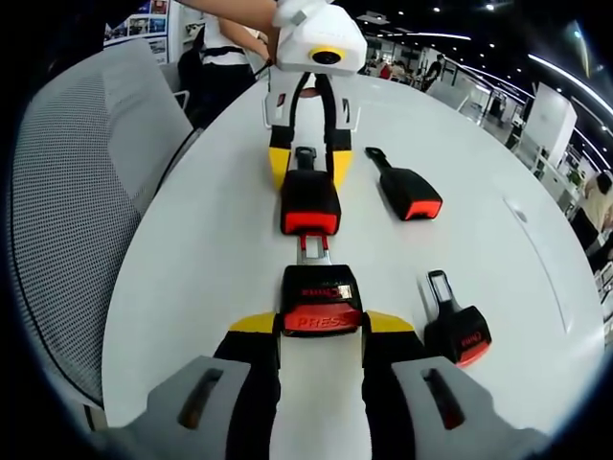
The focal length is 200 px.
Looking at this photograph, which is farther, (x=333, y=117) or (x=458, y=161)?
(x=458, y=161)

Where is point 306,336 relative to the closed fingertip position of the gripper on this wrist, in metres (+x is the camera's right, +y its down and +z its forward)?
(-0.008, 0.006, -0.009)

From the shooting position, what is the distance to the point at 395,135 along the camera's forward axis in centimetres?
35.4

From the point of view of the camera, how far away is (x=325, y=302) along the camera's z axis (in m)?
0.115

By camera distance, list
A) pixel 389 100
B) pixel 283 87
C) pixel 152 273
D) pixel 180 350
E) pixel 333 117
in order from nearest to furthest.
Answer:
pixel 180 350
pixel 152 273
pixel 283 87
pixel 333 117
pixel 389 100

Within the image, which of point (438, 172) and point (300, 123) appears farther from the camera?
point (300, 123)

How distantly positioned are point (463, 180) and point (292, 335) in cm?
34.8

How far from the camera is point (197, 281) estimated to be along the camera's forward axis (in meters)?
0.139

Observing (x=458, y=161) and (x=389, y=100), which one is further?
(x=389, y=100)

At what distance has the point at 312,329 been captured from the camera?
11.1 centimetres

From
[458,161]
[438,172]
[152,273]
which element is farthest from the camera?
[458,161]

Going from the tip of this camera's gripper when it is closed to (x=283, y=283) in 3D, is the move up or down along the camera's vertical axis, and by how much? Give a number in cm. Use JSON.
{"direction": "up", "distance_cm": 2.7}

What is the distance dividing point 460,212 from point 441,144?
24.3 cm

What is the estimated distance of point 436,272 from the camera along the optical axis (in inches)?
5.81

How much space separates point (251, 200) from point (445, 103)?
4.831 ft

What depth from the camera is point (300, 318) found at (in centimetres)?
11.0

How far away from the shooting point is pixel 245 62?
2.466 ft

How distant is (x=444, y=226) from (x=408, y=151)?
173 mm

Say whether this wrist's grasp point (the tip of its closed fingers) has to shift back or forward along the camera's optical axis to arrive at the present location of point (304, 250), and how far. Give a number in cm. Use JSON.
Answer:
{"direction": "forward", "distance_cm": 3.8}

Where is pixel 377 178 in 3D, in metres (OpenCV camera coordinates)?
(0.083, -0.065, 0.247)

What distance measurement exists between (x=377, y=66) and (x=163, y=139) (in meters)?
5.878

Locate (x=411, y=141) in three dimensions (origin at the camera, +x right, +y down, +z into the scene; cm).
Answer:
(19.6, -17.6, 34.6)

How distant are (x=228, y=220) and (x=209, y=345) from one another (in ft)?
0.379

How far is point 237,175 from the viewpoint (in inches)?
9.14

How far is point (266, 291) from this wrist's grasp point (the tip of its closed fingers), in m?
0.044

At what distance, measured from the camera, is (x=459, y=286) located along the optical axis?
151 millimetres

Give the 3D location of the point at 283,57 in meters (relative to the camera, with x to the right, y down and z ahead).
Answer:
(-0.025, -0.143, 0.123)
